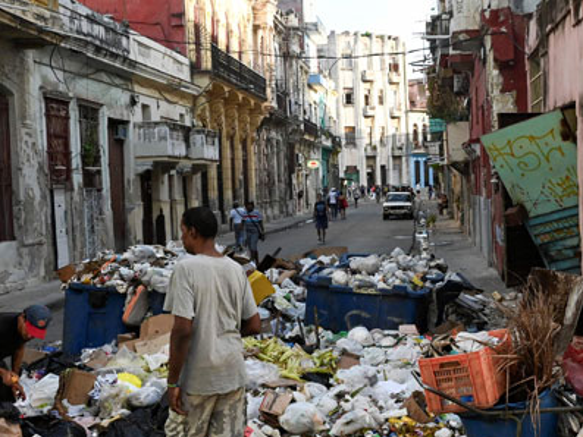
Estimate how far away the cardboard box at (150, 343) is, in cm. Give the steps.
Edge pixels: (134, 348), (169, 340)
True size ~ 34.5 cm
Apparent size = sqrt((169 - 134)**2 + (348 - 340)**2) = 36 px
Focal length ~ 930 px
Distance from the camera = focal length * true size / apparent size = 930 * 34.5 / 36 = 891.2 cm
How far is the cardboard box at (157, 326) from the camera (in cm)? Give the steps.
Edge pixels: (139, 330), (172, 322)
True size ~ 35.3 cm
Apparent size = sqrt((172 - 139)**2 + (330 - 322)**2) = 34 px
Distance from the camera = focal length * true size / apparent size = 930 * 35.3 / 34 = 965.6 cm
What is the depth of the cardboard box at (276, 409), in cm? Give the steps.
Edge pixels: (262, 401), (292, 401)
True size ~ 22.5 cm
Apparent size = 292 - 262 = 30 px
Distance from the camera = focal length * true size / apparent size = 930 * 22.5 / 30 = 697.5 cm
